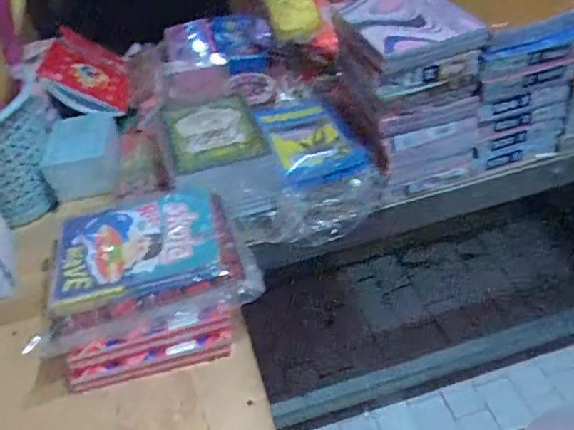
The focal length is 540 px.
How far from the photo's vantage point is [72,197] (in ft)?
3.123

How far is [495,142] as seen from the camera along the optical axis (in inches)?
36.32

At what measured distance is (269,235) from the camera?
0.857m

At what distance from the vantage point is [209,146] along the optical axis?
0.847m

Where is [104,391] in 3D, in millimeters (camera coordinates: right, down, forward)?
(-239, 232, 709)

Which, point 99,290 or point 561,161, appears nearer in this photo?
point 99,290

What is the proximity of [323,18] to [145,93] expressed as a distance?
1.349 feet

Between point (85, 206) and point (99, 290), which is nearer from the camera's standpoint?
point (99, 290)

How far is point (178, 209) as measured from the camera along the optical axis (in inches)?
29.91

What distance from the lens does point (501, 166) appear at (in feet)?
3.126

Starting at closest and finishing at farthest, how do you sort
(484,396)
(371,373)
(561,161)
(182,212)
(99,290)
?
(99,290)
(182,212)
(561,161)
(371,373)
(484,396)

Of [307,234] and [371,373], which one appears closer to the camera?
[307,234]

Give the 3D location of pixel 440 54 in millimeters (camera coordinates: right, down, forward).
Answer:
(226, -237, 800)

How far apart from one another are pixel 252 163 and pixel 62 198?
369 mm

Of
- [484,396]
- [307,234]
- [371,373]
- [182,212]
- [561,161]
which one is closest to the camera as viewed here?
[182,212]

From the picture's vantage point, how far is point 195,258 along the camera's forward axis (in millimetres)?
692

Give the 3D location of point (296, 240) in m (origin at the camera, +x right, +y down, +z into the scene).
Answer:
(0.016, 0.042, 0.869)

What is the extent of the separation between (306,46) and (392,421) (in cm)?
97.4

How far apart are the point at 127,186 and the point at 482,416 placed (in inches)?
42.89

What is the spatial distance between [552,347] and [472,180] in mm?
846

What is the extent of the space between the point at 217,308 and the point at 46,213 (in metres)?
0.437

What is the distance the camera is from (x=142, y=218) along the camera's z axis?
2.495ft

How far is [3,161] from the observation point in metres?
0.869
